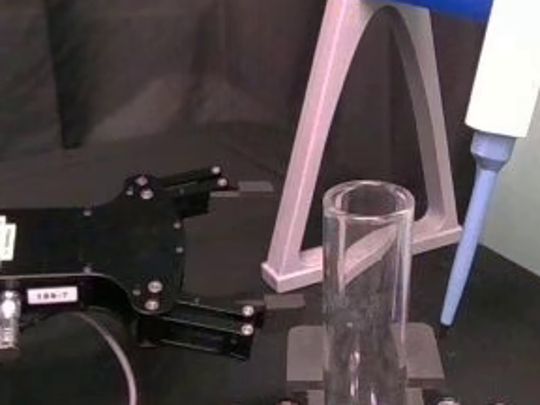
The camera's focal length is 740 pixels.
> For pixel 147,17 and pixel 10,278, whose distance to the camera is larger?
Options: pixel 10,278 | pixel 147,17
pixel 147,17
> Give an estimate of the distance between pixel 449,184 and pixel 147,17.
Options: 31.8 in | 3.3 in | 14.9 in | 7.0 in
14.9 in
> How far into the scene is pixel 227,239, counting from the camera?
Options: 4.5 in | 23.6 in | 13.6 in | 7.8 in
23.6 in
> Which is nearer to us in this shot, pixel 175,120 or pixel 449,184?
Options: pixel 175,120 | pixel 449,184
pixel 449,184
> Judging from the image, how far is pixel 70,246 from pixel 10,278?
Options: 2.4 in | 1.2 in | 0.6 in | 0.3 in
1.2 in
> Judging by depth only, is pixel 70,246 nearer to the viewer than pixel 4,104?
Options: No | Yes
Yes
